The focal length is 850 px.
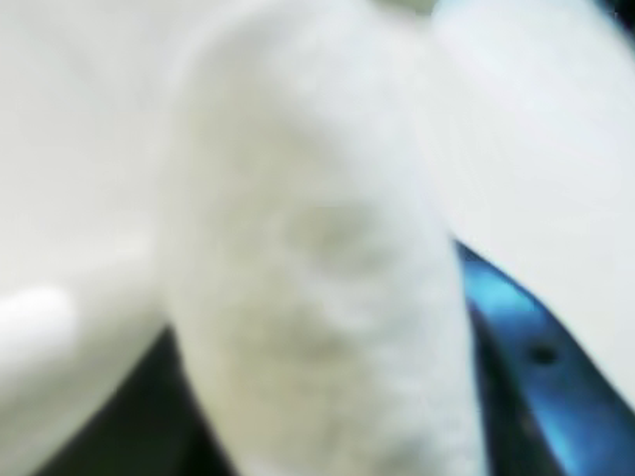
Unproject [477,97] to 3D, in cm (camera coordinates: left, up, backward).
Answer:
(-9.9, 8.6, -52.0)

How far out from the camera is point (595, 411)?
77mm

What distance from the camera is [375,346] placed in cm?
8.9

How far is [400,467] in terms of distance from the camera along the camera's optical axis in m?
0.09

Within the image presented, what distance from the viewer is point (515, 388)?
0.266 feet

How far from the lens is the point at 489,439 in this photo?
0.282 feet

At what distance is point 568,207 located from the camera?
461mm

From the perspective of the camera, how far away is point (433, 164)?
449 millimetres

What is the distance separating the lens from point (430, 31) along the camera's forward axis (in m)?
0.57

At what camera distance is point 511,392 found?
0.08 m

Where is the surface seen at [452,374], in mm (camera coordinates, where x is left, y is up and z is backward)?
(-15, -15, -89)
